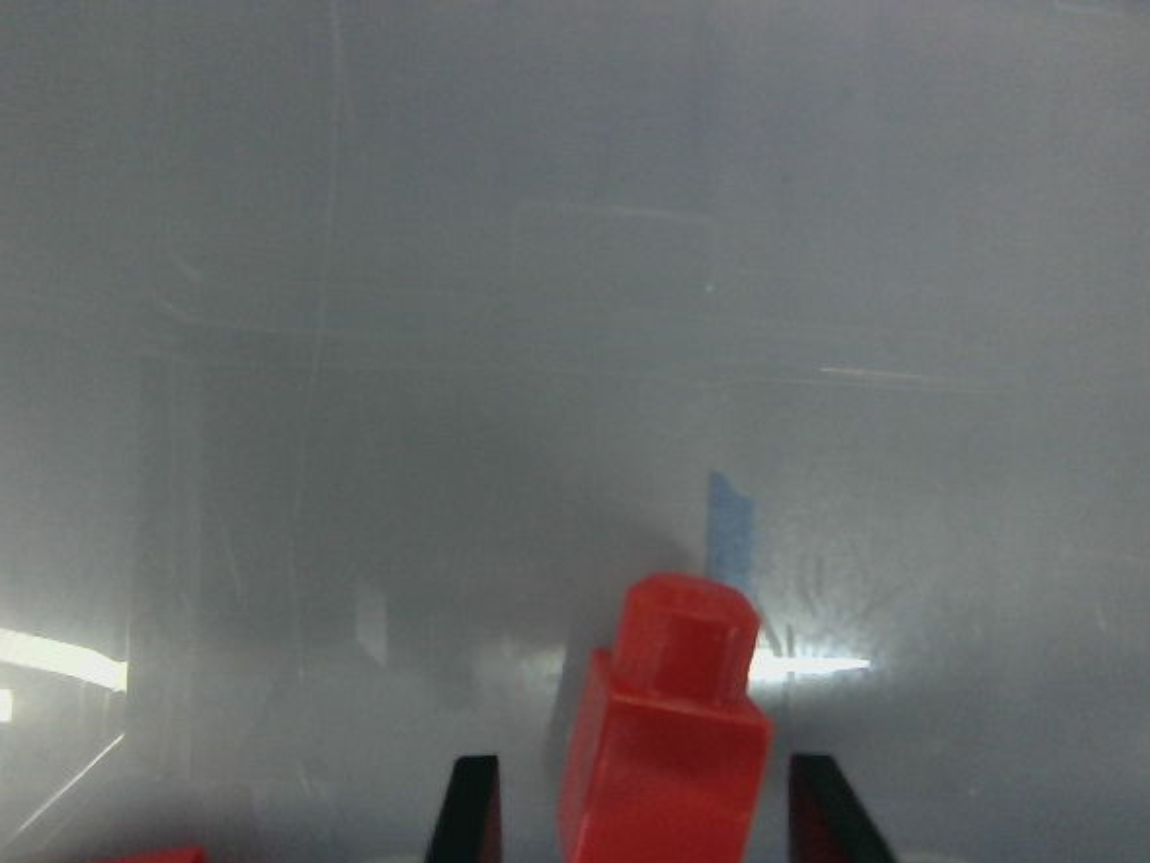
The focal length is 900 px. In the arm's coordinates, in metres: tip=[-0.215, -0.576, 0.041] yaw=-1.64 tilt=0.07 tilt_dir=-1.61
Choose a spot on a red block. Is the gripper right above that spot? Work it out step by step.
Red block: at (670, 737)
Spot straight below the gripper: (650, 788)
Gap right in the picture: about 0.003 m
Gap up in the picture: about 0.009 m
Picture right, in the arm's axes = (cos(yaw), sin(yaw)) = (cos(-1.64), sin(-1.64)) = (-0.069, -0.998)
Picture up, in the arm's axes = (-sin(yaw), cos(yaw)) = (0.998, -0.069)
Move = gap right * picture right + gap up * picture up = 0.003 * (-0.069, -0.998) + 0.009 * (0.998, -0.069) = (0.009, -0.004) m
Goal = tip + move = (-0.215, -0.576) + (0.009, -0.004) = (-0.206, -0.580) m
Distance to move = sqrt(0.009^2 + (-0.004)^2) = 0.010 m
Lined up (within 0.02 m)? 0.010 < 0.02, so yes
